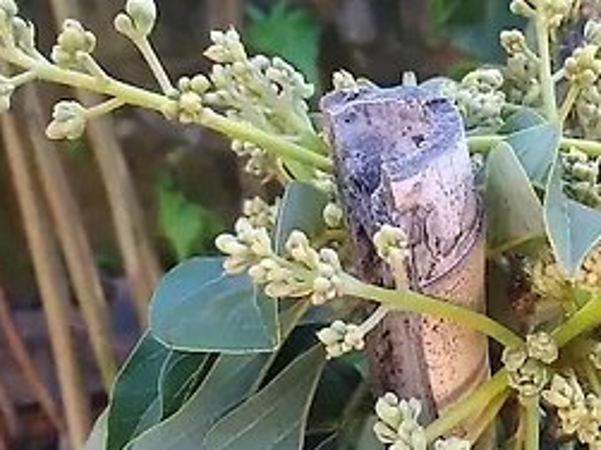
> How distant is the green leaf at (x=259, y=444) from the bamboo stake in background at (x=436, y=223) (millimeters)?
70 mm
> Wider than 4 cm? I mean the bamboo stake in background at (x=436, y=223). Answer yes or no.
no
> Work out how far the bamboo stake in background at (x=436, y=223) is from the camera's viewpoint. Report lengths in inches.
14.4 in
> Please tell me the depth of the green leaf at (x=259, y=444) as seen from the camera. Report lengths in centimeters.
41.0 cm
